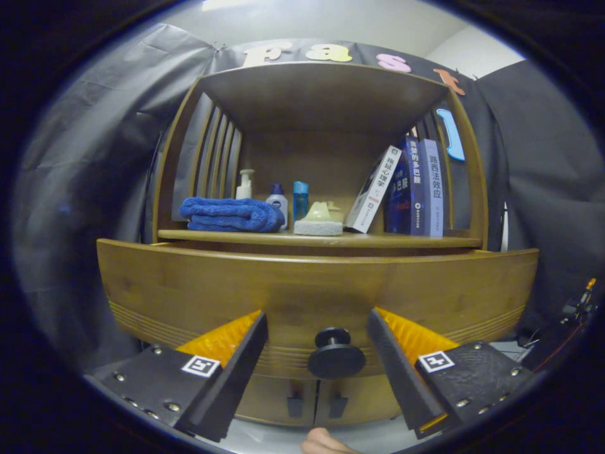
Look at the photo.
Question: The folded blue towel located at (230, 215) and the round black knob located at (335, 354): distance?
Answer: roughly 285 millimetres

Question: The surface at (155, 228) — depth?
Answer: That's 276 millimetres.

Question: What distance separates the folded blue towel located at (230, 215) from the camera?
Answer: The depth is 331 millimetres.

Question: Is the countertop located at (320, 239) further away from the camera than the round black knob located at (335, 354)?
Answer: yes

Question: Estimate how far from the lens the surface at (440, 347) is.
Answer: About 73 millimetres.

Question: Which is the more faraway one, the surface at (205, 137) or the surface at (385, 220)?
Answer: The more distant is the surface at (385, 220).

